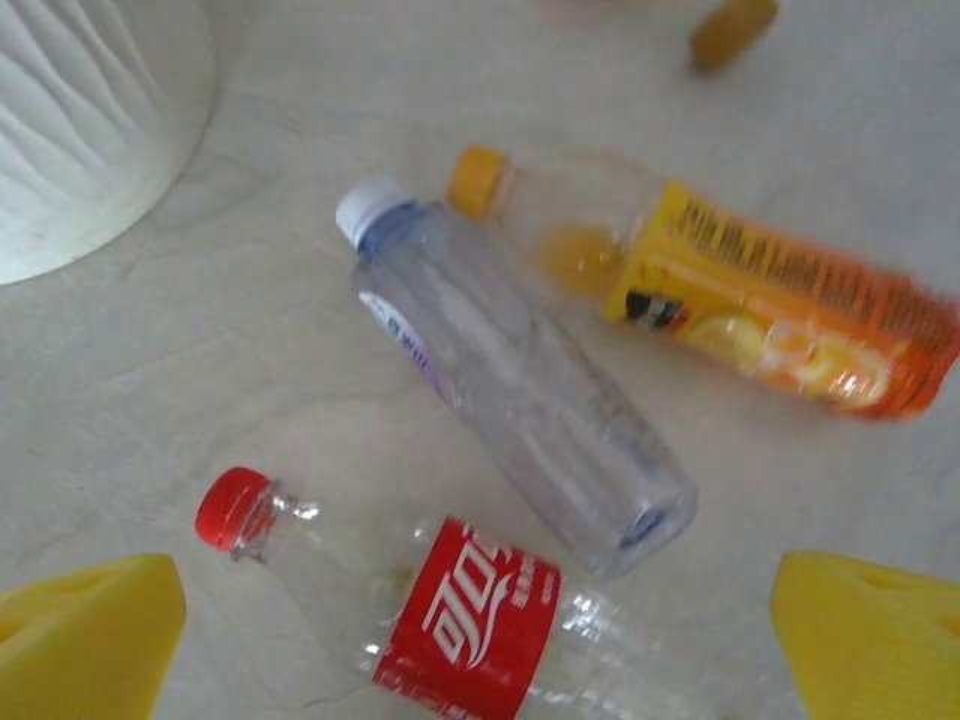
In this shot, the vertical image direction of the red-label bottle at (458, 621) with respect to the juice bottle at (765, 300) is down.
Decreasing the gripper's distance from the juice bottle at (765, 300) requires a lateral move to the right.
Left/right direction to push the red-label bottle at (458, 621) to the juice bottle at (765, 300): right.
